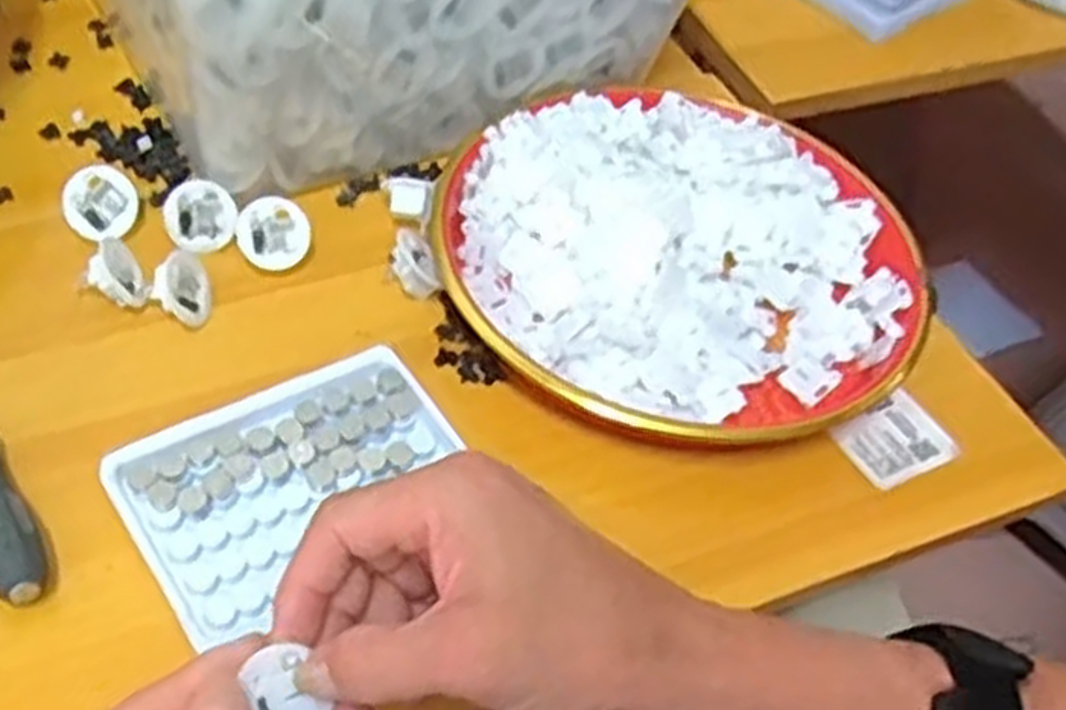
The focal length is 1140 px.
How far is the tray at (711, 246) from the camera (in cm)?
53.4
